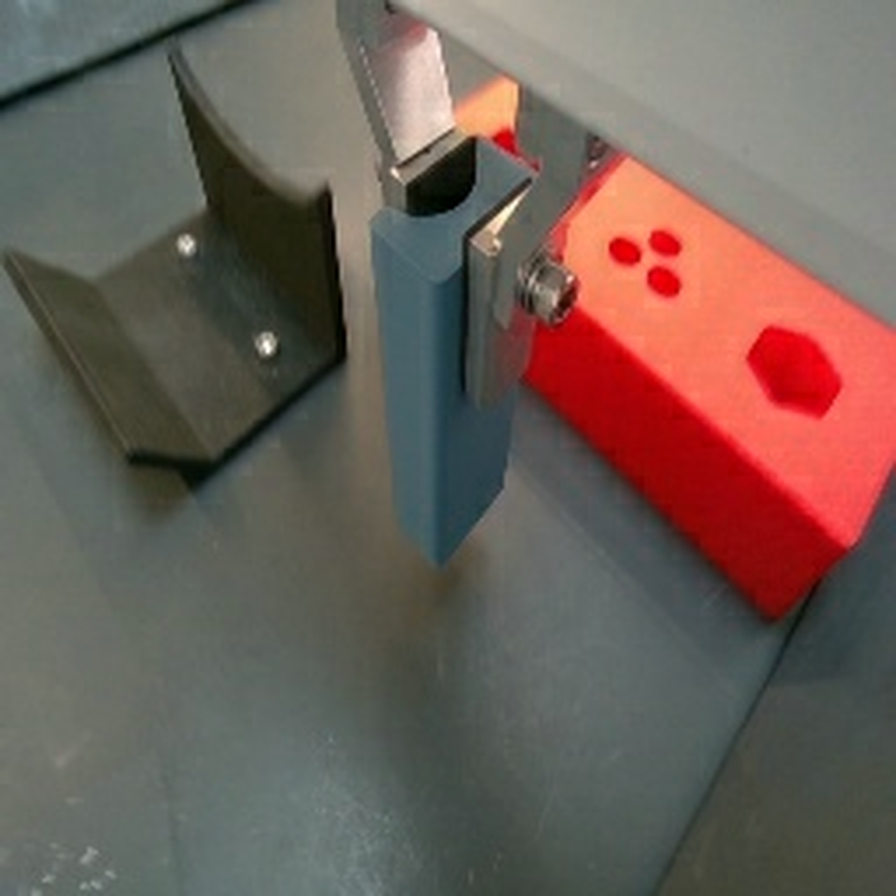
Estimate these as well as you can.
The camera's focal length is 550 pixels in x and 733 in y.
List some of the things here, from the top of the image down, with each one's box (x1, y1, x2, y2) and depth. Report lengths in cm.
1. black plastic bracket: [4, 52, 346, 472], 26.9 cm
2. red block with holes: [528, 161, 896, 616], 20.6 cm

